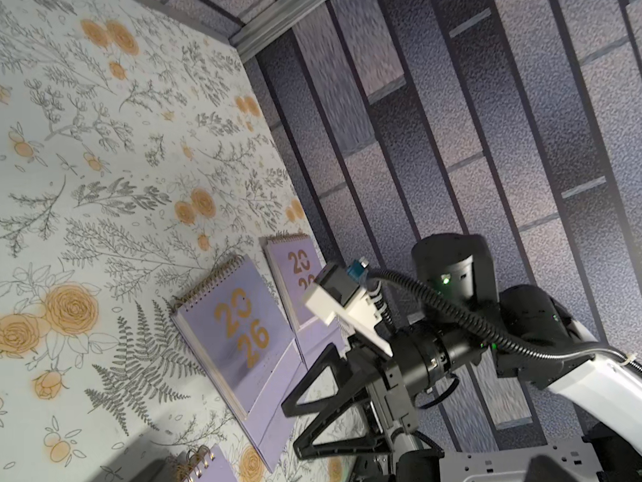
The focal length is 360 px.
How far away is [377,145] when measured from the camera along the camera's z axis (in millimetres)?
749

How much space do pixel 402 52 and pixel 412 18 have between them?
5.6 cm

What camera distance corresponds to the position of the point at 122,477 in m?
0.287

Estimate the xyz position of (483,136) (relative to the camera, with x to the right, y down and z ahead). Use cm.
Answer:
(30.6, -18.1, 67.3)

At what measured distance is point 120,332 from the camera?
33.2cm

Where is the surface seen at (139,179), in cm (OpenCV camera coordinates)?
(-19.6, -6.1, 41.5)

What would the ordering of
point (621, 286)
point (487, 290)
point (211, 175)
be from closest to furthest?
point (487, 290) < point (211, 175) < point (621, 286)

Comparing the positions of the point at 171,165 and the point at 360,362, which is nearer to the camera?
the point at 360,362

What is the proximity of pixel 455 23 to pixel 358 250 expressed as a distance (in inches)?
17.36

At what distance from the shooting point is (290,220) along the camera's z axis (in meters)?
0.693

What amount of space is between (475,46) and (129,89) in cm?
56.4

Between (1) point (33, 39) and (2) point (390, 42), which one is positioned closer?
(1) point (33, 39)

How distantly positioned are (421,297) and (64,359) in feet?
0.950

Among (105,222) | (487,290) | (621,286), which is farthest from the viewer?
(621,286)

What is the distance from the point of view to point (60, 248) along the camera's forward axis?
31.7cm

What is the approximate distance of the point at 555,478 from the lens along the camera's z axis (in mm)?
74

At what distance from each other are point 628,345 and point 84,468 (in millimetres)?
852

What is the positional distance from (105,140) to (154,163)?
0.057 metres

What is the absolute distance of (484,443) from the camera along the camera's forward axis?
0.786 m

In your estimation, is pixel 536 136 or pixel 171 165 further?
pixel 536 136

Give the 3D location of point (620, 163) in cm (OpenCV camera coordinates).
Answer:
(51.9, -12.4, 60.0)

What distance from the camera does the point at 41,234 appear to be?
309 mm

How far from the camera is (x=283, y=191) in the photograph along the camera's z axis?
70.8 centimetres
